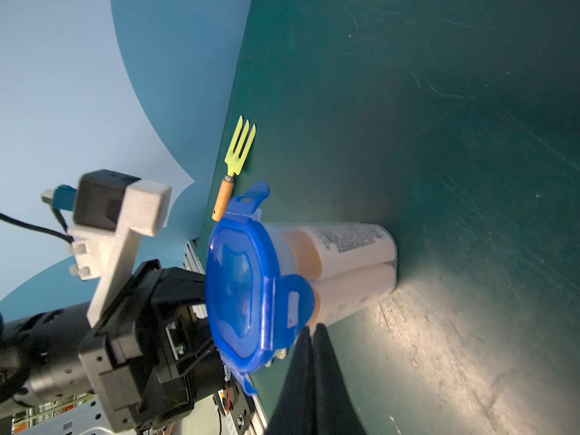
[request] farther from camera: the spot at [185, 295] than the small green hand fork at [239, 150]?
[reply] No.
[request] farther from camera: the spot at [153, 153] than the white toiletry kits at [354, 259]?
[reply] Yes.
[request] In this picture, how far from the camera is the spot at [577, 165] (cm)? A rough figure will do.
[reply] 13 centimeters.
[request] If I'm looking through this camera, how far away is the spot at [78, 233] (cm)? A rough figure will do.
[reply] 16 centimeters.
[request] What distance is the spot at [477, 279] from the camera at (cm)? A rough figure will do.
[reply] 17 centimeters.
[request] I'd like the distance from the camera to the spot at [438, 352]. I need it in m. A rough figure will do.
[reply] 0.19 meters.
